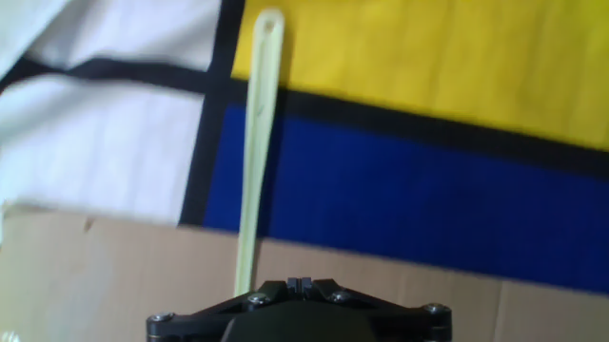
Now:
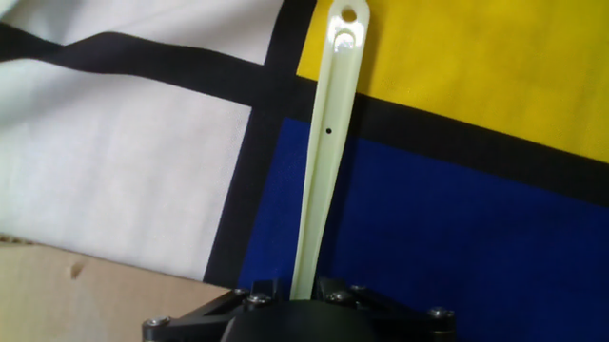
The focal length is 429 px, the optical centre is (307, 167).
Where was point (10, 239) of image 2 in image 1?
[40, 208]
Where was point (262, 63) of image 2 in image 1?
[208, 67]
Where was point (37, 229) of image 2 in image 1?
[58, 198]
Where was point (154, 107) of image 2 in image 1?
[134, 105]
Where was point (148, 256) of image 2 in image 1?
[139, 211]
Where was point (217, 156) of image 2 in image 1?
[182, 136]
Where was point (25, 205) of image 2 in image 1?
[48, 182]
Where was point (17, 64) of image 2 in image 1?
[36, 83]
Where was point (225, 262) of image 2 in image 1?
[193, 212]
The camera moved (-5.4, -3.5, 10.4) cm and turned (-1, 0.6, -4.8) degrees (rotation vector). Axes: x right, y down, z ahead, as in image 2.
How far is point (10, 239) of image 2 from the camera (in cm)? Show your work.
Match in image 1: (40, 208)
Lens distortion: small
With the camera's turn undone = (40, 208) rotated by (1, -0.6, 4.8) degrees = (32, 178)
Disparity in y = 178 − 239 = -61 px
Pixels from centre = 178 − 167 = 11 px
Depth = (focal length × move down − pixels from centre × move ahead) ÷ disparity = (429 × (-3.5) − 11 × 10.4) ÷ (-61) = (-1501.5 − 114.4) ÷ (-61) = -1615.9 ÷ (-61) = 26.5 cm
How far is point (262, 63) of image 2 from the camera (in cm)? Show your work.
Match in image 1: (208, 67)
Lens distortion: small
With the camera's turn undone = (208, 67) rotated by (1, -0.6, 4.8) degrees = (212, 51)
Disparity in x = 212 − 262 = -50 px
Pixels from centre = 212 − 307 = -95 px
Depth = (focal length × move right − pixels from centre × move ahead) ÷ disparity = (429 × (-5.4) − (-95) × 10.4) ÷ (-50) = (-2316.6 − (-988)) ÷ (-50) = -1328.6 ÷ (-50) = 26.6 cm
